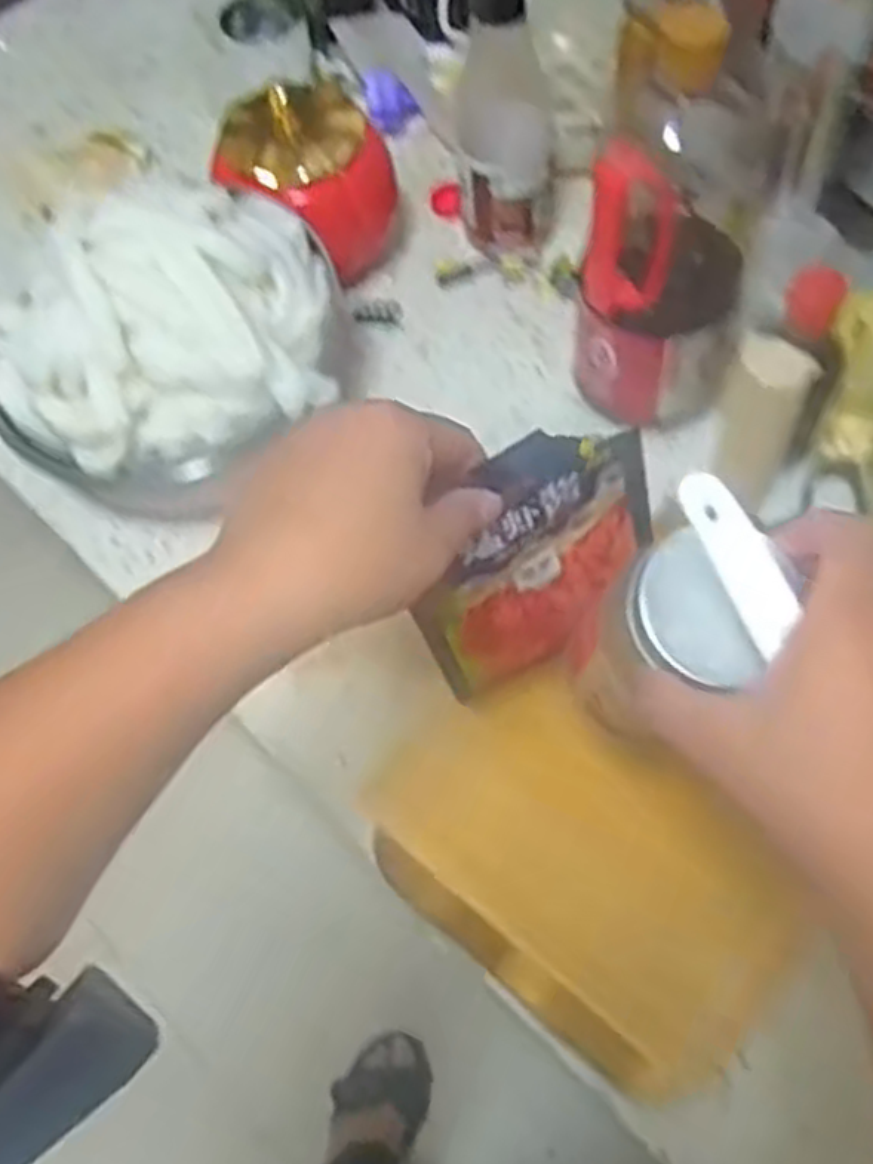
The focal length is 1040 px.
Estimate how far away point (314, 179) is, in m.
0.68
